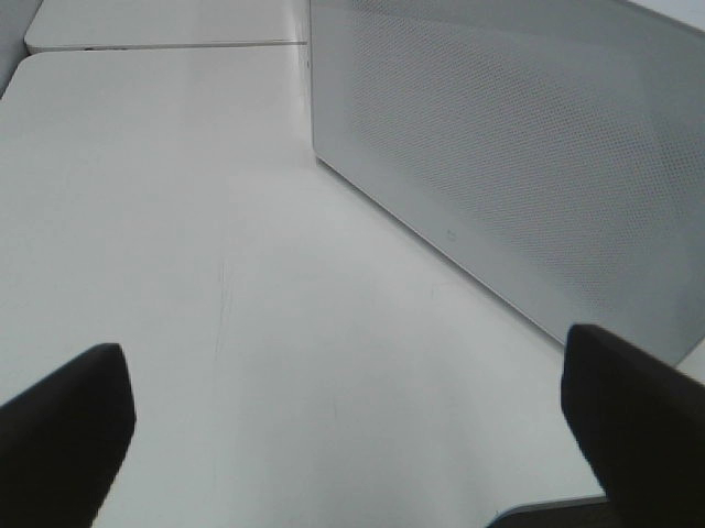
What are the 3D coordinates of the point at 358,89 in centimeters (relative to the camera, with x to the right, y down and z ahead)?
(0.7, -12.2, 44.0)

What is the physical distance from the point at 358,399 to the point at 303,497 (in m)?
0.074

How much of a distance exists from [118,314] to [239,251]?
0.108m

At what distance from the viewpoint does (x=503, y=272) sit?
0.416 meters

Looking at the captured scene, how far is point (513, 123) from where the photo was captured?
0.336 metres

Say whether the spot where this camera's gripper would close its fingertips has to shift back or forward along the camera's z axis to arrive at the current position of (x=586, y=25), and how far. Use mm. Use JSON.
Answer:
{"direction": "forward", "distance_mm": 151}

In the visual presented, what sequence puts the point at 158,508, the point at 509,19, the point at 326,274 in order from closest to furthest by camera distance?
the point at 509,19, the point at 158,508, the point at 326,274

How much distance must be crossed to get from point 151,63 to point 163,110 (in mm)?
101

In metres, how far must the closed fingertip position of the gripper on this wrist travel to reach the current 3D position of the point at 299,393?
0.284

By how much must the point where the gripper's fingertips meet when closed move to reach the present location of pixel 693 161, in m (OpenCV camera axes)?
(0.164, -0.070, 0.142)

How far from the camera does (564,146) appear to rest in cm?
31.6

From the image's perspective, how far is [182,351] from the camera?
41.1 centimetres

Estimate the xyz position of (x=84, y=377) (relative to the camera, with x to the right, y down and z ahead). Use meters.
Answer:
(-0.049, 0.025, 0.101)

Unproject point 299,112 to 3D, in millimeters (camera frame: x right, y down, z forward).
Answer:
(-57, -143, 609)

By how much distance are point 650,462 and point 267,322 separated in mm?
357

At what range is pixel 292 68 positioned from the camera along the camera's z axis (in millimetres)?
667

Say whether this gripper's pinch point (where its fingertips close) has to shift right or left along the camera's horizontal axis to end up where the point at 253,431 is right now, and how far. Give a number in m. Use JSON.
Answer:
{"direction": "left", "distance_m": 0.066}

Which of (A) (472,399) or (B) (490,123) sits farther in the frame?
(A) (472,399)

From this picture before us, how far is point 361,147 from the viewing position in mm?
478

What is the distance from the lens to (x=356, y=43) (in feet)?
1.359

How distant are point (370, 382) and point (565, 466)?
140 mm

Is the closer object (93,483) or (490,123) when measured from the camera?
(93,483)

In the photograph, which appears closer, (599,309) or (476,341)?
(599,309)

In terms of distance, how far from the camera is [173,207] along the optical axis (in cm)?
51.0

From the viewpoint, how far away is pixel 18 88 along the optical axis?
2.061 ft

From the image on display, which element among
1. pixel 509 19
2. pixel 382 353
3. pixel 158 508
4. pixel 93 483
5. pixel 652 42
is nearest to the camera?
pixel 93 483

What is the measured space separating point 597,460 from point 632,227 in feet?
0.760
